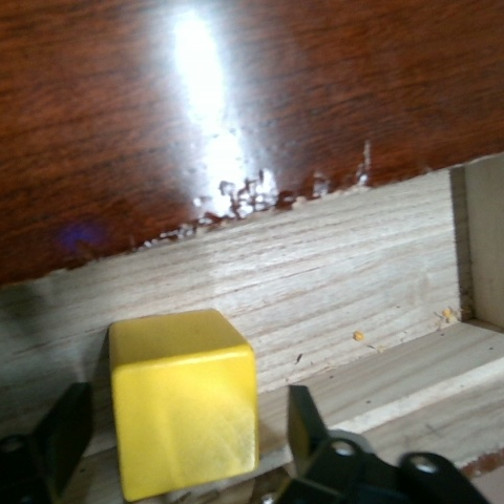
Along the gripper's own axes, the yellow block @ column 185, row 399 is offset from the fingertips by 0.00 m to the left, 0.01 m up and 0.03 m back.
